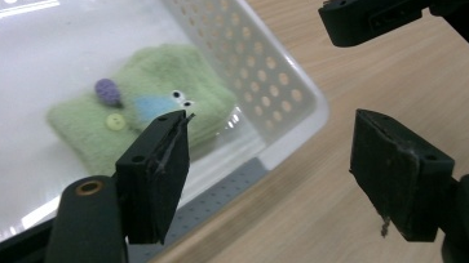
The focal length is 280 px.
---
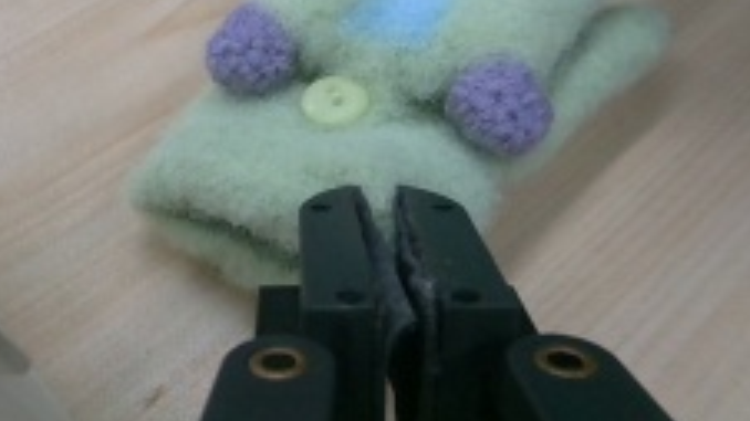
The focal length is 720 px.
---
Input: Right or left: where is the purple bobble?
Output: right
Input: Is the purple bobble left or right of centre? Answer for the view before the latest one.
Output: left
